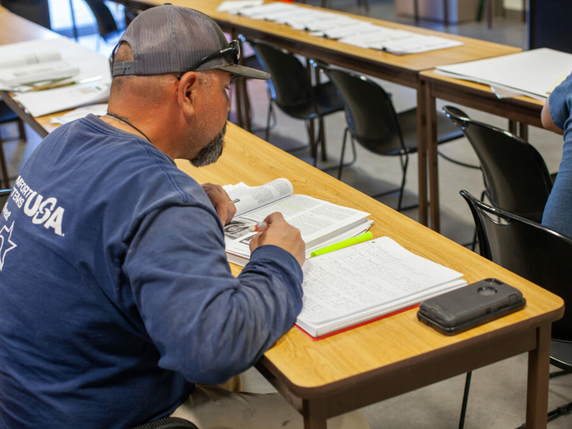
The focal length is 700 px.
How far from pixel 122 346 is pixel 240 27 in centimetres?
333

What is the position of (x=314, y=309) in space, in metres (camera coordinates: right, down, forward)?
(0.05, 0.16, 1.17)

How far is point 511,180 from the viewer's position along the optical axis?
227cm

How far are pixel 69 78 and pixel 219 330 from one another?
95.1 inches

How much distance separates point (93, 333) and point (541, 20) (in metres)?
5.03

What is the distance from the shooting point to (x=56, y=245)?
42.4 inches

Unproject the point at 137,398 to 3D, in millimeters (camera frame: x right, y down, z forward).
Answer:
(-248, 308, 1175)

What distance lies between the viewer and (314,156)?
4.20m

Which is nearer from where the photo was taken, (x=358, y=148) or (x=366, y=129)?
(x=366, y=129)

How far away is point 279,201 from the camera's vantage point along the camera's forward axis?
1675 mm

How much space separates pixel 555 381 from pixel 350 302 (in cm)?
129

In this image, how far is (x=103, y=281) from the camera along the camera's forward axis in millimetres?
1072

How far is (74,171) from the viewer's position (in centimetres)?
111

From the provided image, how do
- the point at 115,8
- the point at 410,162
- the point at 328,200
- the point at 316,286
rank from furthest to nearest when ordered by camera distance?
the point at 115,8, the point at 410,162, the point at 328,200, the point at 316,286

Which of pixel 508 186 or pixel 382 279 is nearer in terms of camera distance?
pixel 382 279

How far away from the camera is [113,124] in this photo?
1.22 meters

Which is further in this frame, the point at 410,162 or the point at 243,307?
the point at 410,162

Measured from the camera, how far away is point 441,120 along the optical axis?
3257 mm

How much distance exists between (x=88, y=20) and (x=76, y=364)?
8.66 meters

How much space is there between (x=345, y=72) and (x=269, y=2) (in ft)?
6.66

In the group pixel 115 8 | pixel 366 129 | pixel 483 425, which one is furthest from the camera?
pixel 115 8

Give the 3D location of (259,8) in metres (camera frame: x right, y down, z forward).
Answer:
(-0.18, -1.35, 4.59)

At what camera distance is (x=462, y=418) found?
195 cm
